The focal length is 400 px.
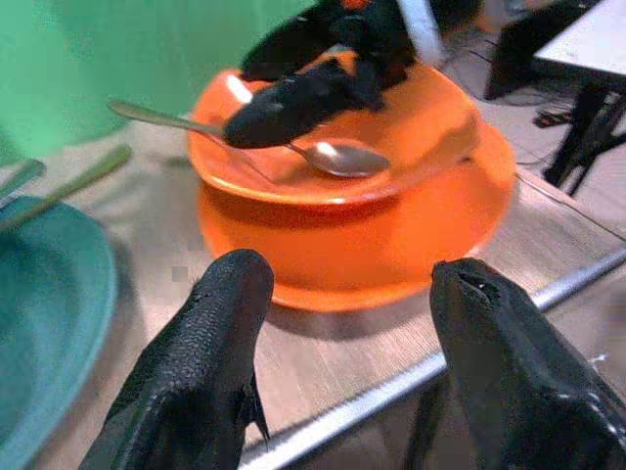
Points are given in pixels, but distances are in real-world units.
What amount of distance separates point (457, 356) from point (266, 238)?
17.3 centimetres

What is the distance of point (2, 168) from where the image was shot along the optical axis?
0.34m

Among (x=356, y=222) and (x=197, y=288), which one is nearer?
(x=197, y=288)

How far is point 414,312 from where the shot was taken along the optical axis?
0.688 ft

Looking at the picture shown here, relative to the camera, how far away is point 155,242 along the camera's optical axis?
10.27 inches

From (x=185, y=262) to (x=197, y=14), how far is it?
0.747 ft

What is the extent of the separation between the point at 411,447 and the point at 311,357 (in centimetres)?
53.1

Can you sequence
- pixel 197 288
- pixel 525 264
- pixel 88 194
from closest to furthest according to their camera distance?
pixel 197 288 → pixel 525 264 → pixel 88 194

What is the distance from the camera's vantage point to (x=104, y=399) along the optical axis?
0.19m

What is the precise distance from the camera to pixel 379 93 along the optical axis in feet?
0.61

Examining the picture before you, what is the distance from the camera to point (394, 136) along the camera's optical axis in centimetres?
28.8

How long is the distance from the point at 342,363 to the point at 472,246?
0.321ft

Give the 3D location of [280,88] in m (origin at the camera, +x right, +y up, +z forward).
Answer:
(-0.017, 0.069, 0.188)

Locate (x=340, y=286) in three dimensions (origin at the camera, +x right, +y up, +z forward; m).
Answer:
(0.013, -0.028, 0.216)

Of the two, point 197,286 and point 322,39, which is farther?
point 322,39

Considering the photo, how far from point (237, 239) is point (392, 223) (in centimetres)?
9.7

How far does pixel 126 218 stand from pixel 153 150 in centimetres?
8.5

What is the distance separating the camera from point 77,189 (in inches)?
9.82

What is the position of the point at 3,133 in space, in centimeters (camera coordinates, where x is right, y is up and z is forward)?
(-25.8, 8.4, 32.5)

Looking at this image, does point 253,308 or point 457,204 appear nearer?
point 253,308

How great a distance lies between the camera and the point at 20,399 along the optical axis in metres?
0.19

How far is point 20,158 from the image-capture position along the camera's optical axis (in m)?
0.34

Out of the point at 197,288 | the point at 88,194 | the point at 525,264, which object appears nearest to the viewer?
the point at 197,288
